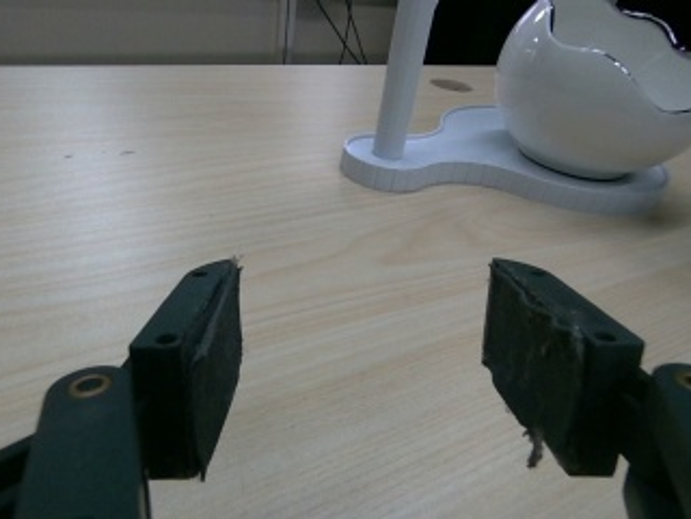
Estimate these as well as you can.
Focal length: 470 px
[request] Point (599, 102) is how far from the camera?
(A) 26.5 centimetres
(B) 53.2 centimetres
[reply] (A)
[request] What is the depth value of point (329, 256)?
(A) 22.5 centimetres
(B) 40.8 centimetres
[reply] (A)
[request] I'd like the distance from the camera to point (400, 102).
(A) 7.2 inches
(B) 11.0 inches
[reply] (B)
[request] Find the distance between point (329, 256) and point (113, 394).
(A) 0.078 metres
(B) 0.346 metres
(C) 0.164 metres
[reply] (C)
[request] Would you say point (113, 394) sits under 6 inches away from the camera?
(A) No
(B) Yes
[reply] (B)
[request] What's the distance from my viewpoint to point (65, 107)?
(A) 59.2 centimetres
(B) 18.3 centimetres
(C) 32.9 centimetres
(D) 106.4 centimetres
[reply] (C)
